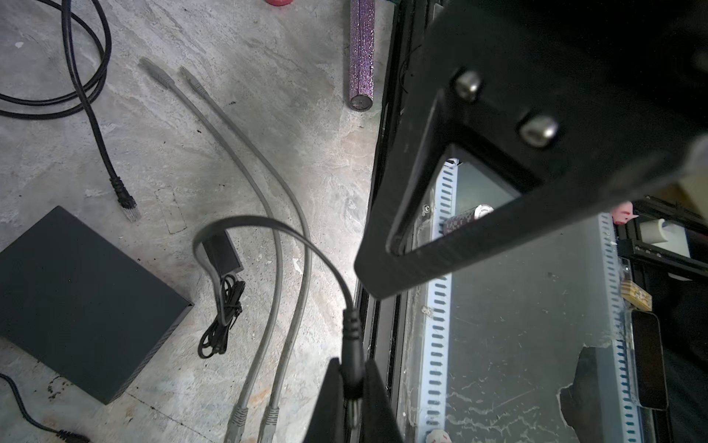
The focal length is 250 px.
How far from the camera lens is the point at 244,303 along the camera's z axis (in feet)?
0.970

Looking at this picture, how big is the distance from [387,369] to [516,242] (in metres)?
0.311

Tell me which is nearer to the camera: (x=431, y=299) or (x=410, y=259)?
(x=410, y=259)

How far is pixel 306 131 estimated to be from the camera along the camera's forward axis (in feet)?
1.202

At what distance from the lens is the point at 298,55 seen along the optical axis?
392 mm

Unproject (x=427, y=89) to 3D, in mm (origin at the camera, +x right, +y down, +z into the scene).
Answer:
(24, -39, 74)

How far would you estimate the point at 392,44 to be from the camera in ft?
1.490

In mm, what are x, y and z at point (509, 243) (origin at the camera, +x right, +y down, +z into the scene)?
(41, 4, 63)

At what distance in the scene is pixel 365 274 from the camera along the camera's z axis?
8.7 cm

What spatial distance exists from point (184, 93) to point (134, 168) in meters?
0.115

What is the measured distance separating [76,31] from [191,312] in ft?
1.190

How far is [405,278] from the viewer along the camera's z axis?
7.9cm

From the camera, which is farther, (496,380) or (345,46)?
(345,46)

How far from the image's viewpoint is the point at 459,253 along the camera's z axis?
7.0cm

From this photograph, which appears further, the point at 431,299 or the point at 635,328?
the point at 635,328

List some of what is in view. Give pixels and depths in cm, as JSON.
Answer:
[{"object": "black barrel plug", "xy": [350, 333], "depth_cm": 8.6}, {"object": "glittery purple tube", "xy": [361, 54], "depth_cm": 37.9}]

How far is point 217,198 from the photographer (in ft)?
1.027

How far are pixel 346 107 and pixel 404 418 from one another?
0.417 metres
